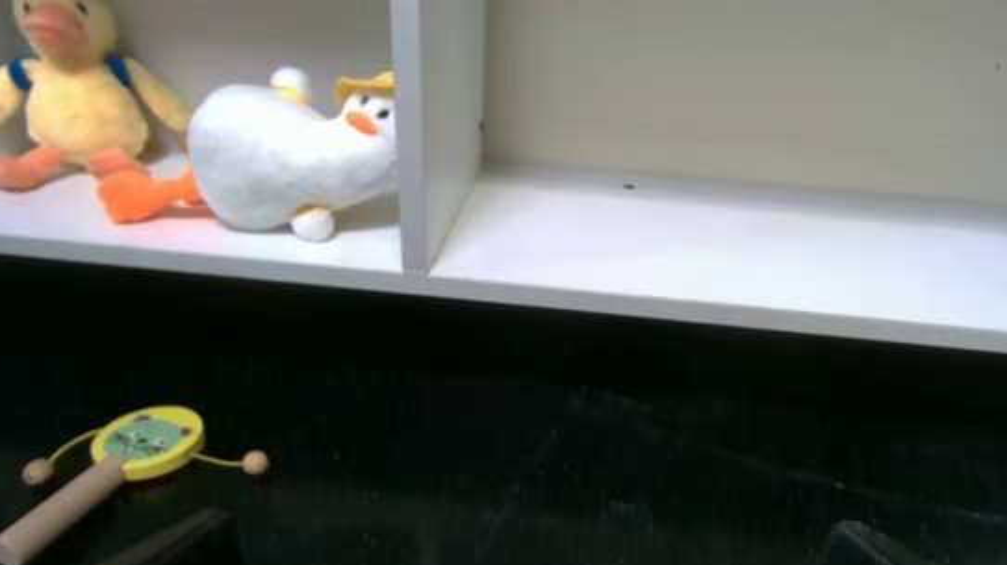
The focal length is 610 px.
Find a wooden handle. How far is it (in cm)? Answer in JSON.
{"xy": [117, 464], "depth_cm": 29.2}
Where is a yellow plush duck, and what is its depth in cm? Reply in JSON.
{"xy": [67, 93], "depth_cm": 37.5}
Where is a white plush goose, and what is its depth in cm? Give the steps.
Position in the image: (293, 158)
Edges: (247, 229), (250, 86)
Span in the image = √((250 - 247)² + (229 - 86)²) = 143 px
True span ≈ 7.6 cm
Depth = focal length · true span / span in the image = 610 · 7.6 / 143 = 32.4 cm
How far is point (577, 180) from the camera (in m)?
0.45
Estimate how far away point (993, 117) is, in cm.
42.1
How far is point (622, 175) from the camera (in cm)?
46.0
